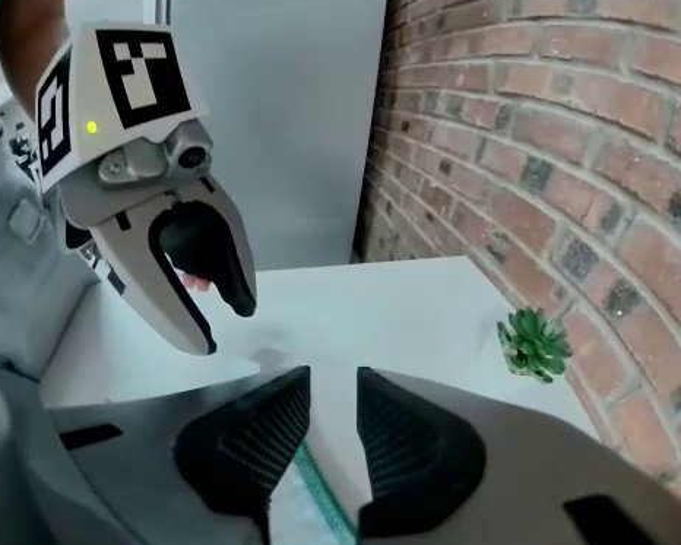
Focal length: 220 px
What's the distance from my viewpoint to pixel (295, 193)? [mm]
Its depth is about 596 mm.
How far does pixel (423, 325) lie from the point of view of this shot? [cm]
Estimated at 24.3 cm.
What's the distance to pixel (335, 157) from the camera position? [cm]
It's about 55.1 cm away.
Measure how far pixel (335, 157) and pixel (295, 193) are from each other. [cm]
Somewhere around 15.0 cm.
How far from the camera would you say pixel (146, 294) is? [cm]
9.2 cm from the camera.
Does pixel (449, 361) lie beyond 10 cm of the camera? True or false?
True.
